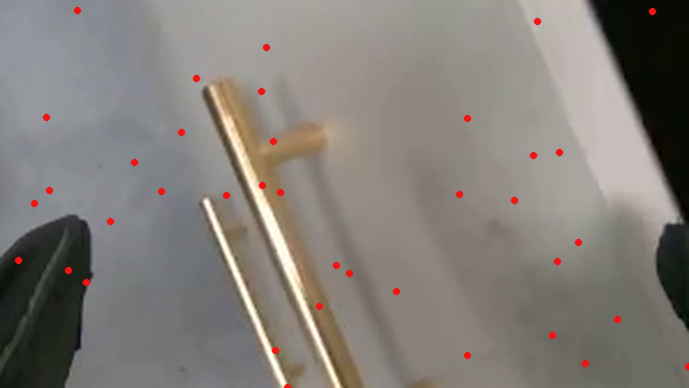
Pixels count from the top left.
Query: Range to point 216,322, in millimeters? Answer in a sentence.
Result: From the viewpoint of this photo, point 216,322 is 667 mm away.
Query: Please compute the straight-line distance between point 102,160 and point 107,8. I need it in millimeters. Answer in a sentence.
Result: The vector from point 102,160 to point 107,8 has a length of 146 mm.
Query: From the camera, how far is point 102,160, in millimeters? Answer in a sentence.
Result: Point 102,160 appears at a camera distance of 670 mm.
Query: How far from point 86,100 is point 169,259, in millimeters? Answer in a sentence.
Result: The Euclidean distance from point 169,259 to point 86,100 measures 160 mm.
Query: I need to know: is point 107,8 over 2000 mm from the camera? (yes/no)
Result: No.
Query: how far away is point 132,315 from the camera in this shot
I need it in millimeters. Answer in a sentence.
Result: From the lens, point 132,315 is about 645 mm away.
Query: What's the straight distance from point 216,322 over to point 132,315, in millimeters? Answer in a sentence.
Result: The straight-line distance between point 216,322 and point 132,315 is 72 mm.
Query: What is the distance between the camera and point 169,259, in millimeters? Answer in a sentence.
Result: The distance between the lens and point 169,259 is 667 mm.
